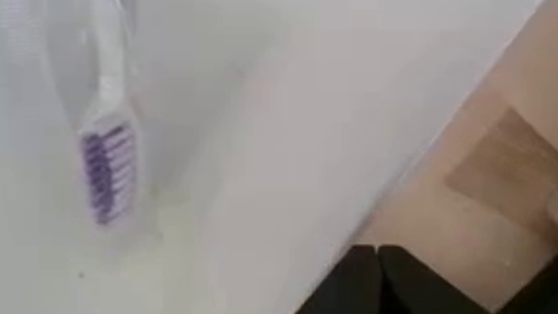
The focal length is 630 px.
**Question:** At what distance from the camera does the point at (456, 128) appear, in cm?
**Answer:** 18.3 cm

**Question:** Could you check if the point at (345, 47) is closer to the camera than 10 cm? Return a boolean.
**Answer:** false

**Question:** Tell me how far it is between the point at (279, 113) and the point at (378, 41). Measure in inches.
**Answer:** 1.2 in

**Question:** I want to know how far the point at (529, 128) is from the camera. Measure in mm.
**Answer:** 186 mm

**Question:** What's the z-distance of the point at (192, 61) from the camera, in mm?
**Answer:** 158 mm

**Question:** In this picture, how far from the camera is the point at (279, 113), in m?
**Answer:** 0.166 m

